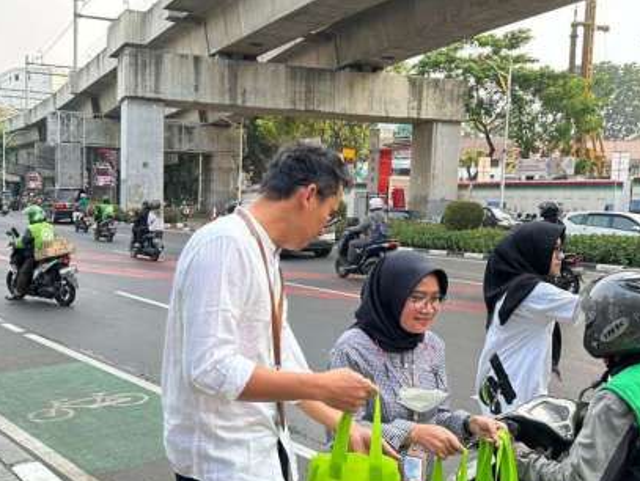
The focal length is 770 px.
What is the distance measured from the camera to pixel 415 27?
68.9 feet

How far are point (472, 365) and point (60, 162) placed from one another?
158 ft

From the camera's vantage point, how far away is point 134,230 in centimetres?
1947

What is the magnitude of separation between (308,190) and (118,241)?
2502 centimetres

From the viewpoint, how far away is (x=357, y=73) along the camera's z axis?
1080 inches

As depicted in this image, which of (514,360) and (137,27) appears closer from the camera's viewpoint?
(514,360)

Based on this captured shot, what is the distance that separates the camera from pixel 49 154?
63.1m

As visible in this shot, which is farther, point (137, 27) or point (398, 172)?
point (398, 172)

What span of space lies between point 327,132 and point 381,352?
41.6m

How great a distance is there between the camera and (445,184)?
30.6m

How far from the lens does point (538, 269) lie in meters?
3.77

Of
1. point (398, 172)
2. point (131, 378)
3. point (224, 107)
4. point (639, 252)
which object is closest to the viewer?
point (131, 378)

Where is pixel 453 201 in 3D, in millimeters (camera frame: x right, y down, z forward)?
(4673, -1340, 27594)

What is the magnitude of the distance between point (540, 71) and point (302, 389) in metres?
41.3

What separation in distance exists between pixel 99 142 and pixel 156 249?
101 feet

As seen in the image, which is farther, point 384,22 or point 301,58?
point 301,58

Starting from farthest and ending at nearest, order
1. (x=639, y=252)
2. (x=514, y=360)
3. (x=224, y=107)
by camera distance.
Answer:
(x=224, y=107), (x=639, y=252), (x=514, y=360)

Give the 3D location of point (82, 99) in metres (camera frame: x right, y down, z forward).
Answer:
(-15.48, -9.17, 49.88)

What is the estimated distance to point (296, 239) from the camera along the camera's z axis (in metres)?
2.16

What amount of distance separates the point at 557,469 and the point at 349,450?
60 centimetres

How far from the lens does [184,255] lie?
2080 mm

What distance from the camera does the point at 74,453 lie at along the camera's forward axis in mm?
5221

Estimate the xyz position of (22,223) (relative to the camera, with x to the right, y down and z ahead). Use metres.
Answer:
(-14.21, -0.80, 36.20)
